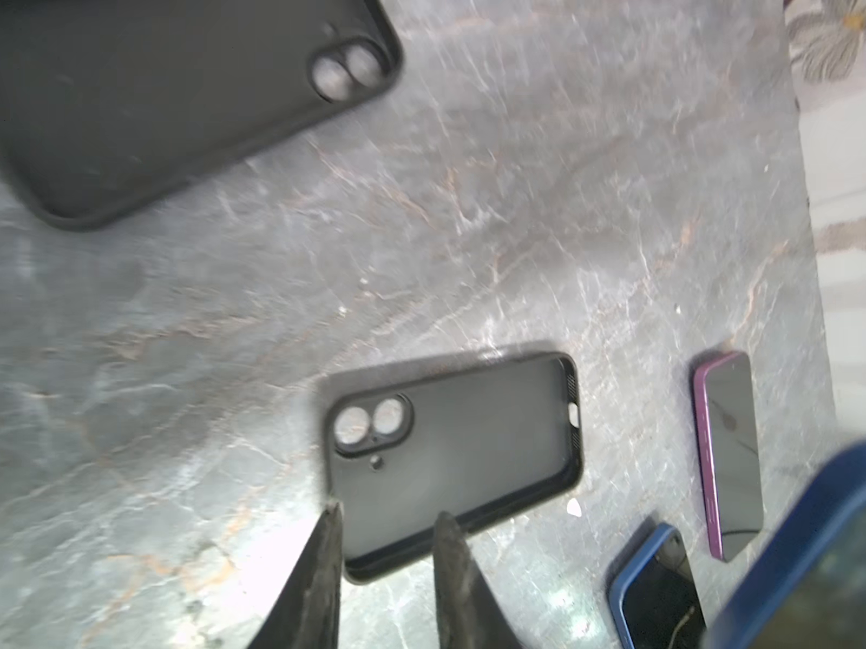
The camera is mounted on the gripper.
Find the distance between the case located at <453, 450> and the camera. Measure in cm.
Approximately 18.2 cm
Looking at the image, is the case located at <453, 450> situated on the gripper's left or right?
Right
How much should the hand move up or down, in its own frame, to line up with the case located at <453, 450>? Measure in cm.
Down by 4.8 cm
